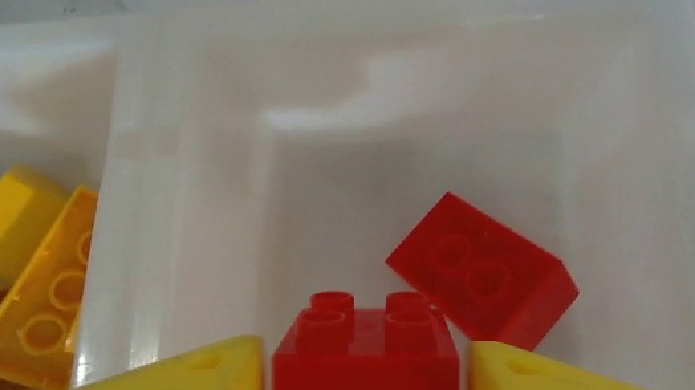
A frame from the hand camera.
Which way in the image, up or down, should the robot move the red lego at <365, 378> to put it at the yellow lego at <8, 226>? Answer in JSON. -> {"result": "up"}
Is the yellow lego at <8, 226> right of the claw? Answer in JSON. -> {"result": false}
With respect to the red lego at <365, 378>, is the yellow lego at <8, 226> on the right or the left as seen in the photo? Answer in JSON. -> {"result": "left"}
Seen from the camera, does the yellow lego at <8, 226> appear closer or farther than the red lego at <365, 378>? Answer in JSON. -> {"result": "farther"}
